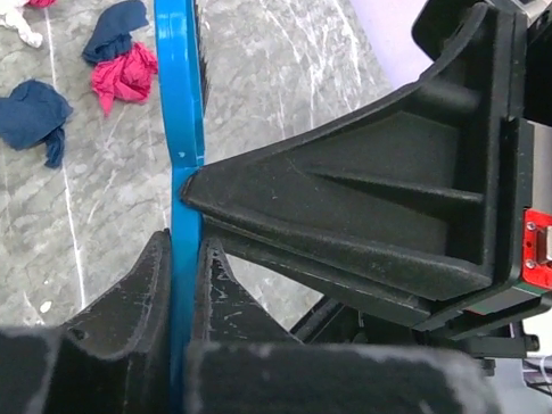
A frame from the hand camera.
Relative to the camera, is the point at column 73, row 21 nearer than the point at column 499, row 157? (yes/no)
No
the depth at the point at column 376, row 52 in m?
Around 0.662 metres
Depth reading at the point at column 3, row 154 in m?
Around 0.300 metres
